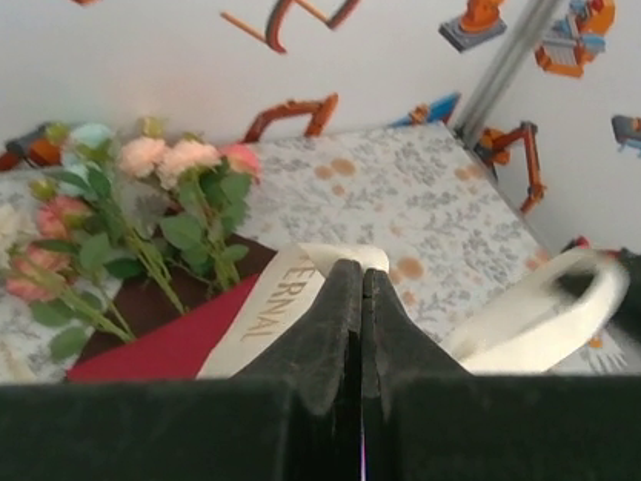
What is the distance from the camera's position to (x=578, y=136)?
953 millimetres

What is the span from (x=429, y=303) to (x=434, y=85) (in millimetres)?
409

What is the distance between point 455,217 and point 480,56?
29.4 centimetres

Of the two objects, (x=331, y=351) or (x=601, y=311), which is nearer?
(x=331, y=351)

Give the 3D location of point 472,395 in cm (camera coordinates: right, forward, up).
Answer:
(0.8, 3.3, -0.9)

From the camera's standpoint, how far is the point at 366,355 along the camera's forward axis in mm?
90

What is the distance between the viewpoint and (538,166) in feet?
3.391

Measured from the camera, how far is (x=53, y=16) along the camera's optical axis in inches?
25.37

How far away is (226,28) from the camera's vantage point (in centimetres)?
75.0

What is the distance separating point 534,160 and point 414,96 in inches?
9.60

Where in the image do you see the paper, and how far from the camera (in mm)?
[148,346], 608 mm

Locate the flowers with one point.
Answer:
[132, 215]

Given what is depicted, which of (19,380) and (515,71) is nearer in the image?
(19,380)

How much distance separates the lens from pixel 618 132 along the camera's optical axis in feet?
2.920

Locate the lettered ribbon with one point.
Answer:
(278, 300)

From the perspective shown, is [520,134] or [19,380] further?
[520,134]

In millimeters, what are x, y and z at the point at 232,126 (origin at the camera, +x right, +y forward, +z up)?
(-129, 892, 169)

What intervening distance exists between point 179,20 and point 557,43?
61.3cm

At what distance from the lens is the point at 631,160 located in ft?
2.892

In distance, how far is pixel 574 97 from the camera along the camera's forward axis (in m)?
0.945
